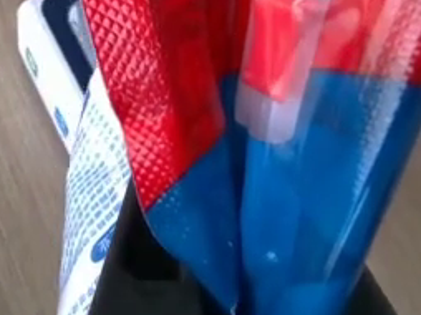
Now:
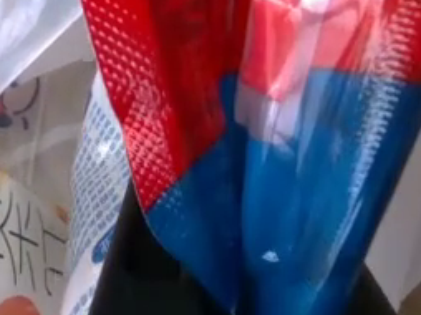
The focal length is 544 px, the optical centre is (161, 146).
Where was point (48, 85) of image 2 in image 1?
out of view
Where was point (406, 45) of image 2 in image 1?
on the gripper
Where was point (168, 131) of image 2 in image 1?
moved
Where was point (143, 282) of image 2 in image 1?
on the gripper
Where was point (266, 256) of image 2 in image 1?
on the gripper
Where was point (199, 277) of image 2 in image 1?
on the gripper
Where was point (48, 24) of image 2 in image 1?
out of view
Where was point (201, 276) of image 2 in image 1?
on the gripper
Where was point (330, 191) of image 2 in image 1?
on the gripper
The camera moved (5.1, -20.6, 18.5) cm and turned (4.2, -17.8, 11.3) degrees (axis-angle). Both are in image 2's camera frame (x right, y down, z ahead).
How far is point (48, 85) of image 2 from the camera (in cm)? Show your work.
In image 1: out of view, so can't triangulate
Estimated depth ≈ 25.5 cm
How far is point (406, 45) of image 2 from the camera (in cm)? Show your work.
In image 1: it moves with the camera, so can't triangulate
Estimated depth ≈ 5.0 cm
